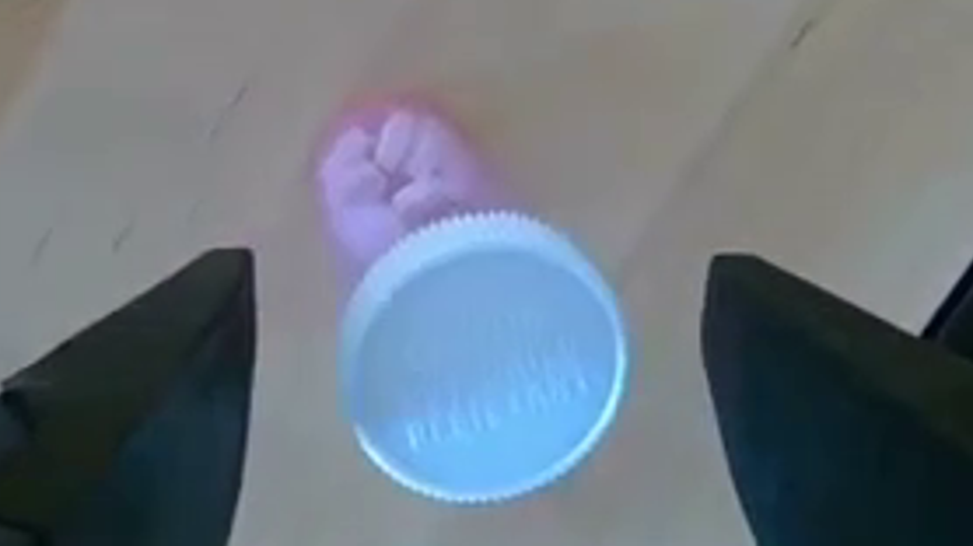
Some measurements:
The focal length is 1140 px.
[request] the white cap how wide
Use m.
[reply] 0.028 metres
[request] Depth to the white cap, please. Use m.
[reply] 0.111 metres
